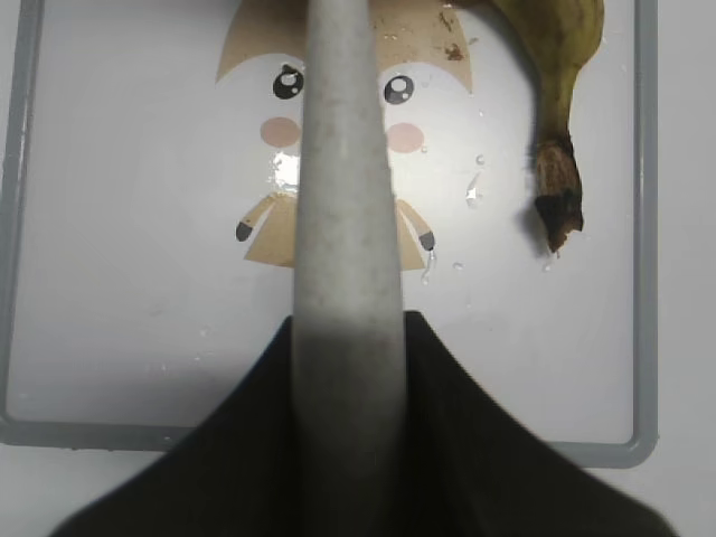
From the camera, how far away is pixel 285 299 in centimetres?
18.6

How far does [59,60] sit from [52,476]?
0.469 feet

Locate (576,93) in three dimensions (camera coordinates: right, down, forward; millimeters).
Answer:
(75, -53, 191)

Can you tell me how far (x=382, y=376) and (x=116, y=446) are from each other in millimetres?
132

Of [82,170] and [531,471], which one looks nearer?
[531,471]

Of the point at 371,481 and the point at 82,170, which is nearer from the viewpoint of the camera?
the point at 371,481

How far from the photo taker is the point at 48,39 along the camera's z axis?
0.635ft

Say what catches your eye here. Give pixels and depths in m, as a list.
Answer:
- dark stem (556, 190): 0.175 m

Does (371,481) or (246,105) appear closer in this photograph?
(371,481)

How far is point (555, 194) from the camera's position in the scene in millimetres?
174

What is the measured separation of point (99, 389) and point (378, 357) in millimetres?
132

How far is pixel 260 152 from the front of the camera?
0.19m

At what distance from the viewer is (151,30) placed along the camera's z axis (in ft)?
0.63

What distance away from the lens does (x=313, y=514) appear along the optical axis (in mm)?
90

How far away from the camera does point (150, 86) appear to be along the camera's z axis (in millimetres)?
192

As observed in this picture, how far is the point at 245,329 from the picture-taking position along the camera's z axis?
186 mm

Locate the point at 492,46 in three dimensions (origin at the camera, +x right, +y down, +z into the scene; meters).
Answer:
(0.046, -0.070, 0.192)

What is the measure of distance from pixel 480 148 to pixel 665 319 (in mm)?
86
